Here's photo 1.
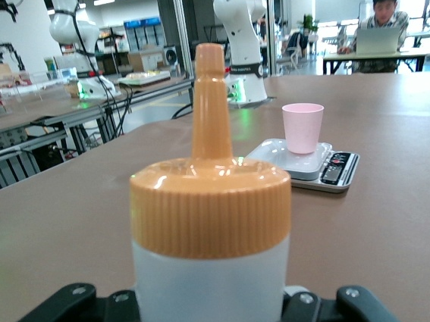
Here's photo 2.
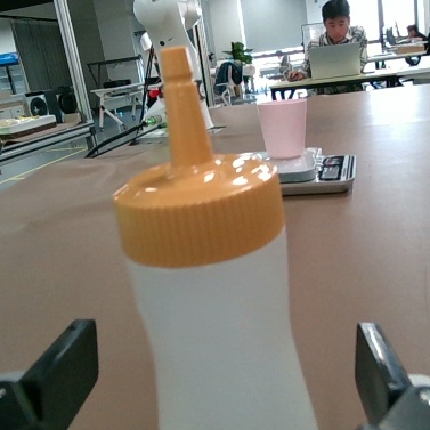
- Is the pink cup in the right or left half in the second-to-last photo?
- right
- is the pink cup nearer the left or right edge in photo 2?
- right
